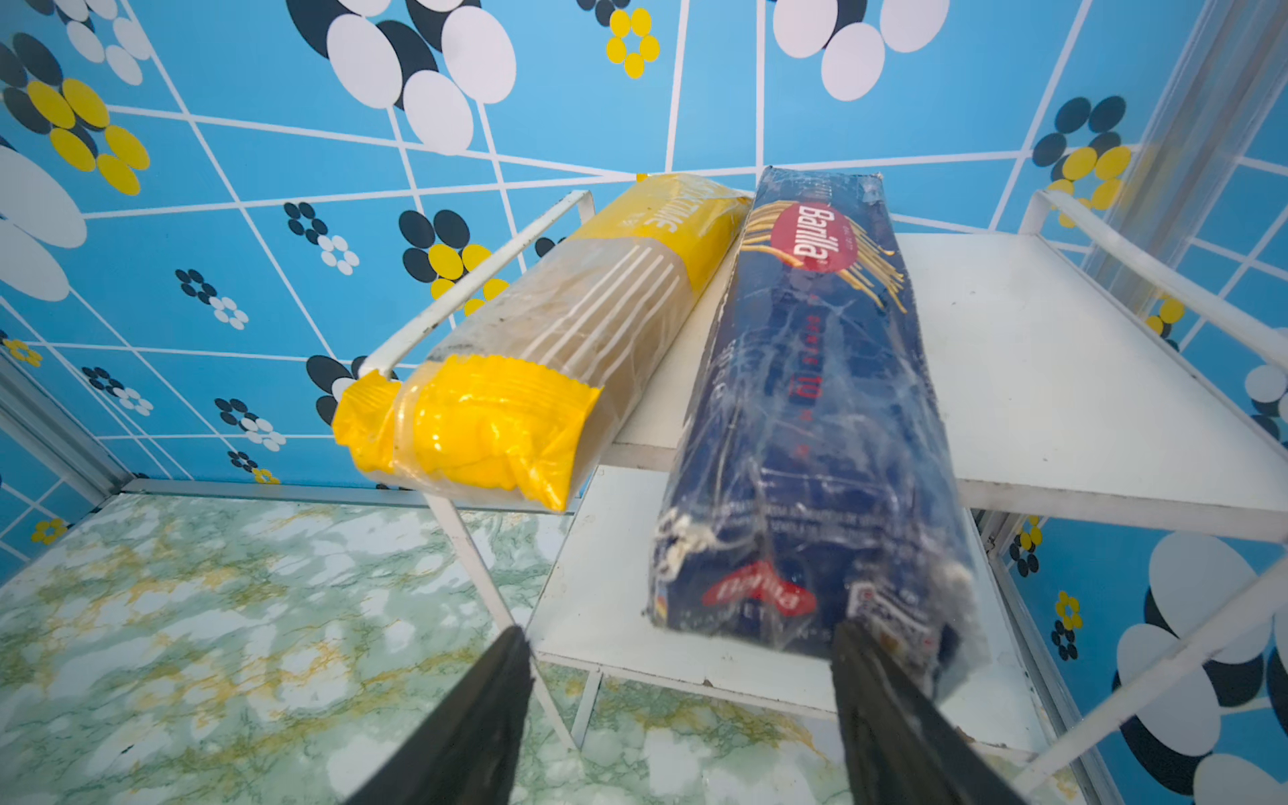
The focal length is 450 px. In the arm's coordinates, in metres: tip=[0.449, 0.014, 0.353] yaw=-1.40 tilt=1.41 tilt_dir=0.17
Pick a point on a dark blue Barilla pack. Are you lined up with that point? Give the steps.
Dark blue Barilla pack: pixel (812, 529)
Going straight down, the gripper lands at: (675, 648)
Error right in the image: about 0.024 m
Error up in the image: about 0.003 m
Image right, in the arm's axes = (cos(yaw), sin(yaw)) = (cos(-1.40), sin(-1.40)) = (0.170, -0.985)
Image up, in the arm's axes = (-sin(yaw), cos(yaw)) = (0.985, 0.170)
Move = error right * image right + error up * image up = 0.024 * (0.170, -0.985) + 0.003 * (0.985, 0.170) = (0.007, -0.023) m
Goal = tip + move = (0.449, 0.014) + (0.007, -0.023) = (0.456, -0.009) m
Length of the move = sqrt(0.007^2 + (-0.023)^2) = 0.024 m
Lined up (within 0.02 m)? 0.024 >= 0.02, so no
